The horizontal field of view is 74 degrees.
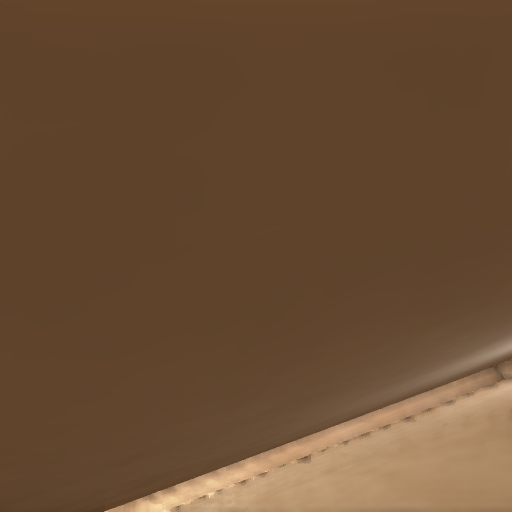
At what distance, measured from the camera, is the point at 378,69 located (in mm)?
74

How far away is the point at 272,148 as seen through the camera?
83 millimetres

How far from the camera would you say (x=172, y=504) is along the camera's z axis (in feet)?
6.238

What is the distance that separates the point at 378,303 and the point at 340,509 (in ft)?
0.438

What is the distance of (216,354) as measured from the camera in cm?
20.2

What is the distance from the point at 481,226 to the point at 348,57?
0.137 m

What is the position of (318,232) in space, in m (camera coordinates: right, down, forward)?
(0.023, -0.009, 0.122)

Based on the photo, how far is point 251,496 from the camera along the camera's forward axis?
58.8 centimetres

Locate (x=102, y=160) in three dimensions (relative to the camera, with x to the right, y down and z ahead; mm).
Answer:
(-32, -20, 71)

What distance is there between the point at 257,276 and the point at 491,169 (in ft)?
0.314

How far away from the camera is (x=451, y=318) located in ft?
1.136

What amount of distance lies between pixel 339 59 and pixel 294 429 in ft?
3.944

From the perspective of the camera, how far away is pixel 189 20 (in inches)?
2.16

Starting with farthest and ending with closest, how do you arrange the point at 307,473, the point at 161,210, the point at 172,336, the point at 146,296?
the point at 307,473
the point at 172,336
the point at 146,296
the point at 161,210

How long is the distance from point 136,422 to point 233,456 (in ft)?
3.965

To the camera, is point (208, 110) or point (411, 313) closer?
point (208, 110)

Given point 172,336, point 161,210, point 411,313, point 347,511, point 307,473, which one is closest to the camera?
point 161,210

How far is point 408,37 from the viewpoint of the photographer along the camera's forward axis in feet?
0.228

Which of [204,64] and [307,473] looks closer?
[204,64]

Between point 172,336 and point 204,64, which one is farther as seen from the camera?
point 172,336

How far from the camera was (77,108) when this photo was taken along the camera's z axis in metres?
0.061

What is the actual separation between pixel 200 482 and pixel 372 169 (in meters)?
2.327

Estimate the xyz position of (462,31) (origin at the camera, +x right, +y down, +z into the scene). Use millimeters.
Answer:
(44, -48, 72)
